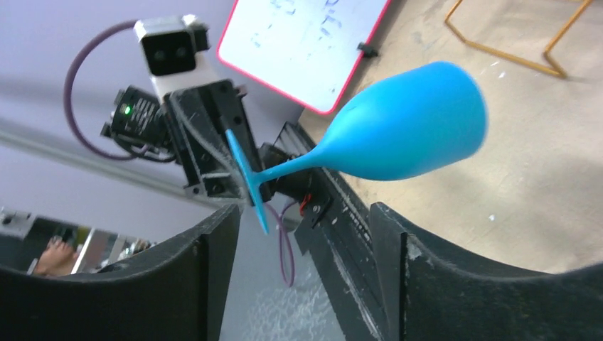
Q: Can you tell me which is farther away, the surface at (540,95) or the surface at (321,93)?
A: the surface at (321,93)
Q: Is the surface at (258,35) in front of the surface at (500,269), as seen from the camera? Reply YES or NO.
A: NO
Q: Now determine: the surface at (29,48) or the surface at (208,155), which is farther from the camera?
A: the surface at (29,48)
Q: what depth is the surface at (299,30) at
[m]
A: 0.613m
